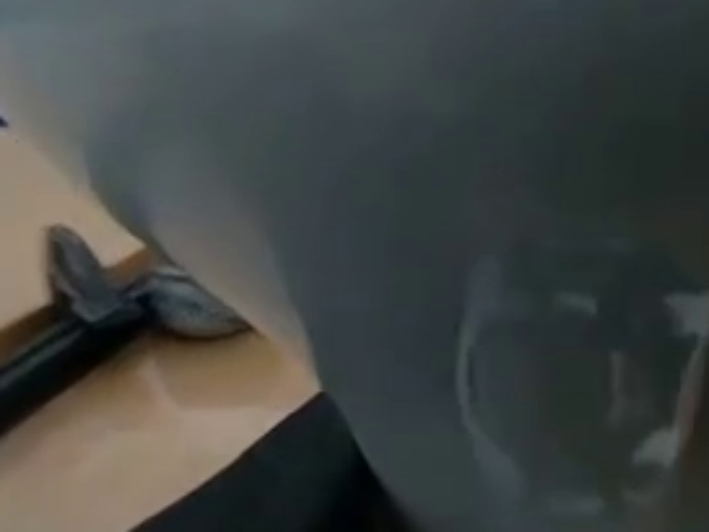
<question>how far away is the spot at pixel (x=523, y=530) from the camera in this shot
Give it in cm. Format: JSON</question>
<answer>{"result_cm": 7.0}</answer>
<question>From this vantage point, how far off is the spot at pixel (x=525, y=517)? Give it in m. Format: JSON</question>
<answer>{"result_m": 0.069}</answer>
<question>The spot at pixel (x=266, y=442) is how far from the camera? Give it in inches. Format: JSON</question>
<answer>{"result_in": 3.2}</answer>
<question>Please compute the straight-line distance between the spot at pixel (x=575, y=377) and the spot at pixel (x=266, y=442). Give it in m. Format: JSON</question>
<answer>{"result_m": 0.033}</answer>
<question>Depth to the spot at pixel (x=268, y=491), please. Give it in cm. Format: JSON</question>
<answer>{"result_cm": 7.0}</answer>
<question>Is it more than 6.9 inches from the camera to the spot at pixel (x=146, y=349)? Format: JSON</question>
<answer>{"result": true}</answer>
